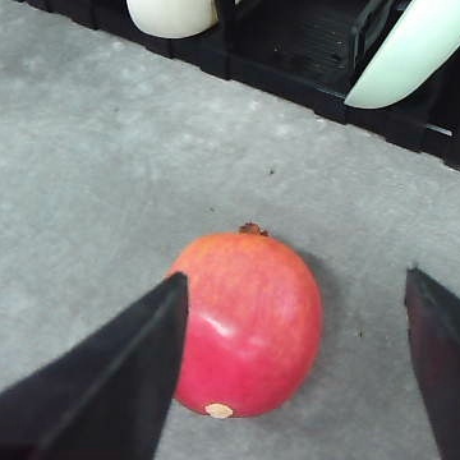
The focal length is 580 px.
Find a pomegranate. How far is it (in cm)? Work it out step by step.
Location: (252, 326)
Endpoints: (240, 229), (253, 416)
Apparent size = √((253 - 240)² + (416 - 229)²) = 187 px
Actual size ≈ 7.8 cm
Depth = focal length × actual size / apparent size = 580 × 7.8 / 187 = 24.2 cm
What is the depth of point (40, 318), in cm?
31.4
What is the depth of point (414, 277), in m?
0.118
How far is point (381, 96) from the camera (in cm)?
28.8
